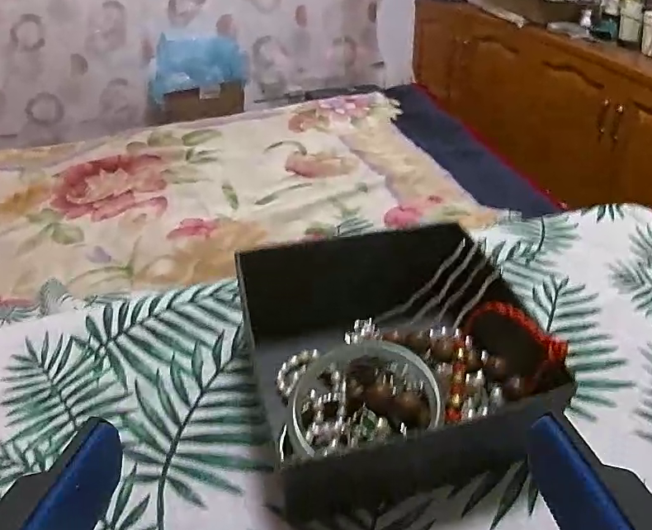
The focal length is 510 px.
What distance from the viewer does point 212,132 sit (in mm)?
1238

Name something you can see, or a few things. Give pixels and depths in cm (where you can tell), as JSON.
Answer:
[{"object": "pale green bangle", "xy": [368, 396]}, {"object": "floral bed", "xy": [128, 202], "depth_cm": 98.0}, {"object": "black open box", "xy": [413, 470], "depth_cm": 19.2}]

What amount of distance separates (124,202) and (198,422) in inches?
33.15

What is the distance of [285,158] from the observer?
3.723 ft

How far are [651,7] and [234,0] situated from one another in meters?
1.584

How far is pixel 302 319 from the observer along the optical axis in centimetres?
28.3

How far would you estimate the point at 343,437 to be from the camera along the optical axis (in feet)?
0.738

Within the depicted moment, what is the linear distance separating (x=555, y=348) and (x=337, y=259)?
123 mm

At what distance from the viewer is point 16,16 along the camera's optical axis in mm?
1468

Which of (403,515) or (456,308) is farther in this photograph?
(456,308)

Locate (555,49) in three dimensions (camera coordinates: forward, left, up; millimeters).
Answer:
(1416, -737, 697)

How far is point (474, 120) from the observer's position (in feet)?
6.304

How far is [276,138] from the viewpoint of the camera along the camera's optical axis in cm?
121.4

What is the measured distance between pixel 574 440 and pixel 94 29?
6.666 ft

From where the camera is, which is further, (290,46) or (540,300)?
(290,46)

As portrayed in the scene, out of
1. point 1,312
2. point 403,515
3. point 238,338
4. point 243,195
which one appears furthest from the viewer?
point 243,195

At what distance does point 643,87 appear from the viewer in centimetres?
114.7

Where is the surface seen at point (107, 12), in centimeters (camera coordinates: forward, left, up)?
(162.7, 82.4, 95.9)
